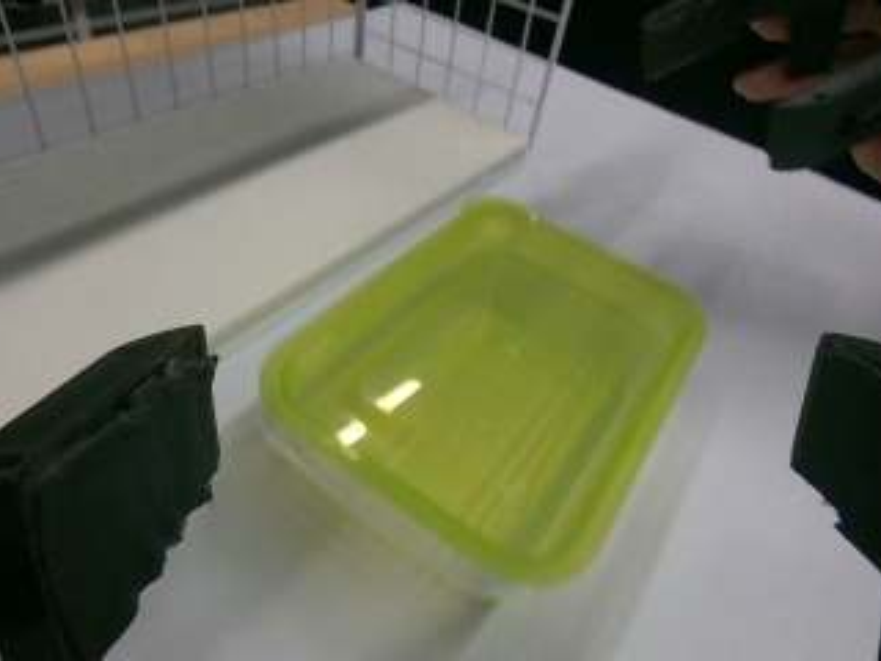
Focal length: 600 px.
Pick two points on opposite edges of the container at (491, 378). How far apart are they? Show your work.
Real span ≈ 11.1 cm
Opposite edges: (335, 308), (640, 473)
Apparent span = √((640 − 335)² + (473 − 308)²) = 347 px
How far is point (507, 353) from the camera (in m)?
0.271
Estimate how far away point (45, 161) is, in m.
0.289
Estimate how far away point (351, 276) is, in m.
0.290
